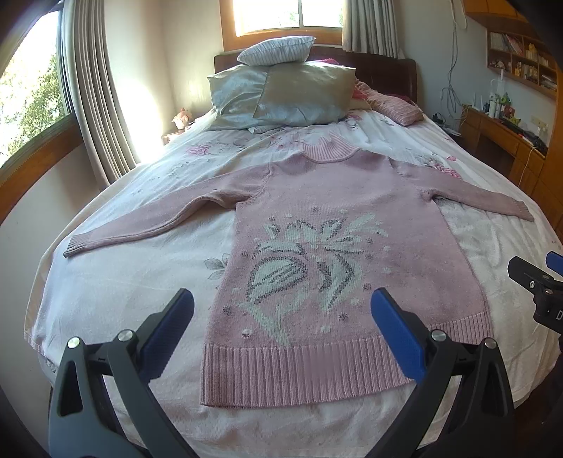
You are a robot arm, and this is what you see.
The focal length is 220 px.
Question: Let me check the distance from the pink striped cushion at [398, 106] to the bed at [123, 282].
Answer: roughly 143.7 cm

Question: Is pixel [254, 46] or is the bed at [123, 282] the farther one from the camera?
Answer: pixel [254, 46]

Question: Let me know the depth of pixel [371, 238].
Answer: roughly 34.6 cm

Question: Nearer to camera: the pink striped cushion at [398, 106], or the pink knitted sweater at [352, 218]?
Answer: the pink knitted sweater

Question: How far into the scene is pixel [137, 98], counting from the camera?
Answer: roughly 109.4 cm

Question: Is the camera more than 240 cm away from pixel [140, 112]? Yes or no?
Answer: no

